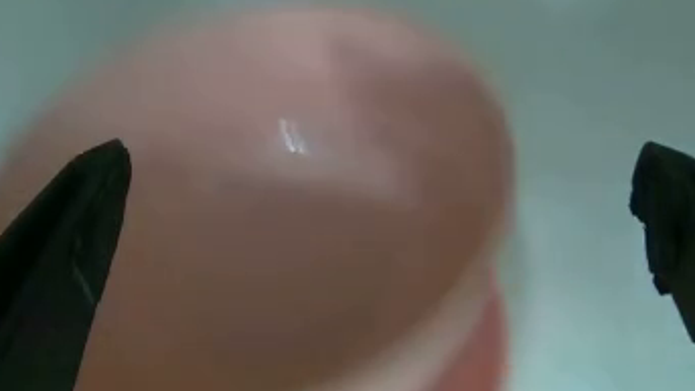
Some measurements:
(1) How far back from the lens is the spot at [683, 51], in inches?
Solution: Somewhere near 9.8 inches.
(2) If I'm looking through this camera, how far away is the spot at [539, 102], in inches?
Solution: Roughly 9.8 inches.
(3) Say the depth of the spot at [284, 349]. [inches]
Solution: Roughly 8.4 inches from the viewpoint.
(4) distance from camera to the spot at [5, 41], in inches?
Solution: It's 13.0 inches away.
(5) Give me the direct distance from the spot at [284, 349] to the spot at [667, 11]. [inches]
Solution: Just about 8.0 inches.
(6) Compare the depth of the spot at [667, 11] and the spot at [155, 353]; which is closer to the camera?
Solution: The nearer one is the spot at [155, 353].
